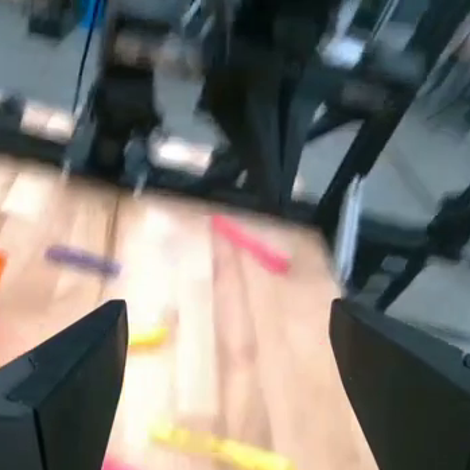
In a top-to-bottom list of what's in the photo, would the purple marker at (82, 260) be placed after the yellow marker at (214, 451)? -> No
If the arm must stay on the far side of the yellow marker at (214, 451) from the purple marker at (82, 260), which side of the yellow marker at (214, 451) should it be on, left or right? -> Right
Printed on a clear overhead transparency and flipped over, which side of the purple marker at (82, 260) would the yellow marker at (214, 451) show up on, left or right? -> Left
